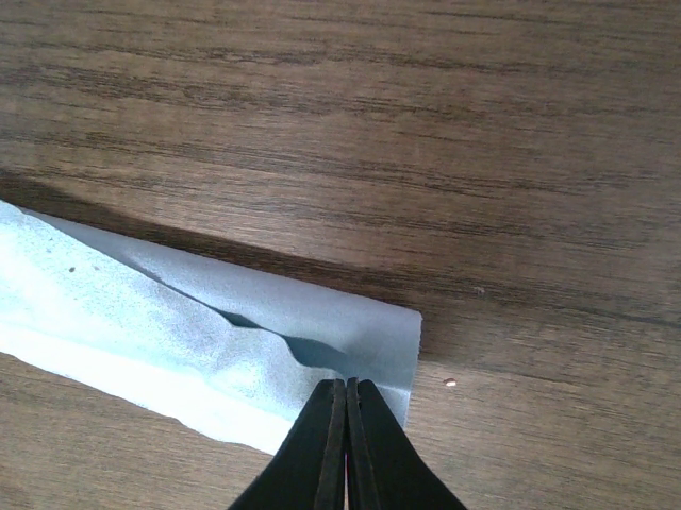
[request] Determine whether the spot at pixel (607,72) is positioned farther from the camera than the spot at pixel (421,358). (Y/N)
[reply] N
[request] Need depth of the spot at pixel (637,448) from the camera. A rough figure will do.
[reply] 11 centimeters
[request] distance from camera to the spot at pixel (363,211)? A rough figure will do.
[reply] 10 centimeters
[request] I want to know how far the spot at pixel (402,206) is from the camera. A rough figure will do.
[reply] 9 centimeters
